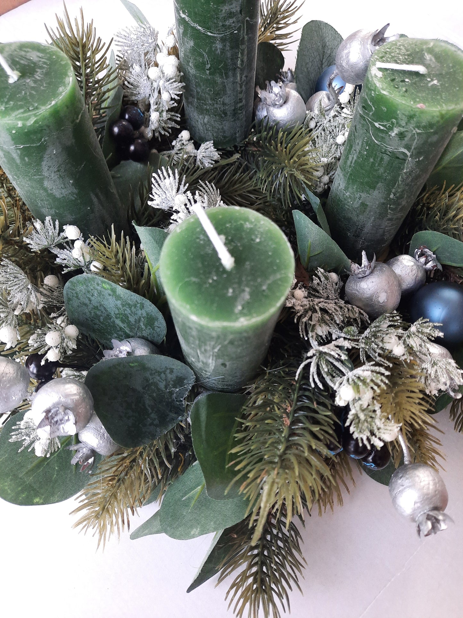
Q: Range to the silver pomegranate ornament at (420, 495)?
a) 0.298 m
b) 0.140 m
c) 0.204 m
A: a
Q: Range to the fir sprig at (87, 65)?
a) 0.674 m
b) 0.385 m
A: b
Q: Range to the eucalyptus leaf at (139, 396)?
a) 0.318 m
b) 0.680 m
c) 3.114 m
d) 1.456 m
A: a
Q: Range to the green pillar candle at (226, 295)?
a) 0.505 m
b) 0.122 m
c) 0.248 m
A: c
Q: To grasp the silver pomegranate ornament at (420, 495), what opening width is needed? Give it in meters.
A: 0.023 m
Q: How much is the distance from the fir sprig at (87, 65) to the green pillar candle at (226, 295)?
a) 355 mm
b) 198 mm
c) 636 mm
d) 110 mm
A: b
